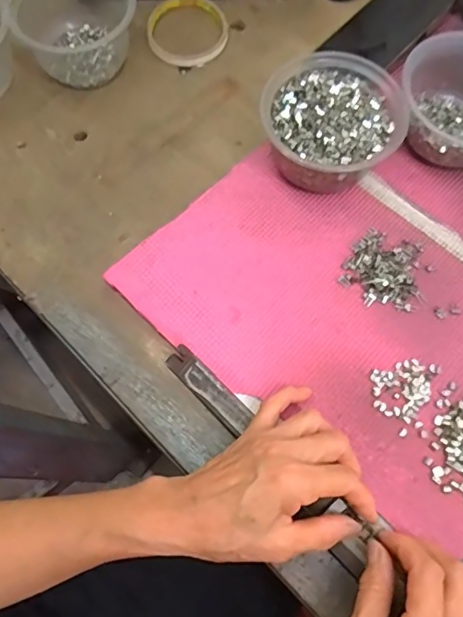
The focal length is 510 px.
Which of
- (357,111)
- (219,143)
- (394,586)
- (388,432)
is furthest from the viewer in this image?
(219,143)

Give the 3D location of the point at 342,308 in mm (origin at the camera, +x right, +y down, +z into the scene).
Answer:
(90, 0, 416)

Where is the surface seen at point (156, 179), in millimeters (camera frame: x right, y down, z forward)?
(-70, -119, 476)

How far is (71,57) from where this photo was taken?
0.51m

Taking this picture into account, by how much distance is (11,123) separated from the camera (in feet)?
1.62

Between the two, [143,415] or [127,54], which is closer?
[143,415]

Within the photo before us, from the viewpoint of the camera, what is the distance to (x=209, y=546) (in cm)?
29.8

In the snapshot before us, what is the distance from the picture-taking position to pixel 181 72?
20.53 inches

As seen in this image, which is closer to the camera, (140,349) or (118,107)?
(140,349)

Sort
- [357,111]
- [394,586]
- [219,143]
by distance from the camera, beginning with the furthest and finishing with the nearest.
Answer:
[219,143] > [357,111] > [394,586]

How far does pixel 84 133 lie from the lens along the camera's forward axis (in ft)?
1.61

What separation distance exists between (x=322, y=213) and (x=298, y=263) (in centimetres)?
5.3

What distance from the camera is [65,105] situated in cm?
50.5

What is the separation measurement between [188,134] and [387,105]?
0.593 feet

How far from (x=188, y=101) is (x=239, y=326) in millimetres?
243

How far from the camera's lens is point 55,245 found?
448 mm

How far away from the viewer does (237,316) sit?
41.2cm

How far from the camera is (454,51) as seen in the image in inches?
17.24

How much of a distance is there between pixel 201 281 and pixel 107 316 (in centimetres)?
8.3

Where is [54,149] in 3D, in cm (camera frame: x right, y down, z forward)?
(-16.8, -15.0, 48.5)

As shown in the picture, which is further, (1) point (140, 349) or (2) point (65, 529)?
(1) point (140, 349)

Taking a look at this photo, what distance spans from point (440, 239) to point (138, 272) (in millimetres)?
256

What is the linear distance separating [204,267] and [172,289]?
33mm
